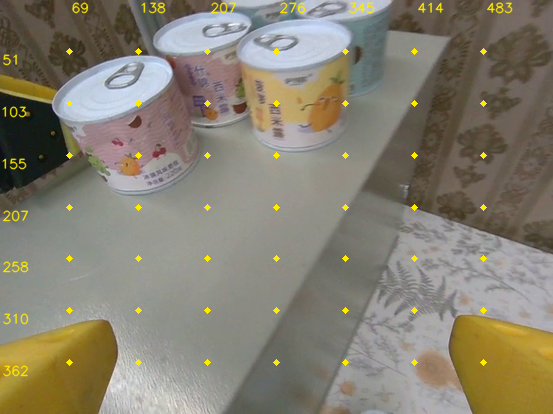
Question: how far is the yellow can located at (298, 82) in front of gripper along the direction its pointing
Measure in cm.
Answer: 14.6 centimeters

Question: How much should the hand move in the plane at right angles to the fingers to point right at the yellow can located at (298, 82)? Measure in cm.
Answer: right: 1.2 centimeters, up: 5.4 centimeters

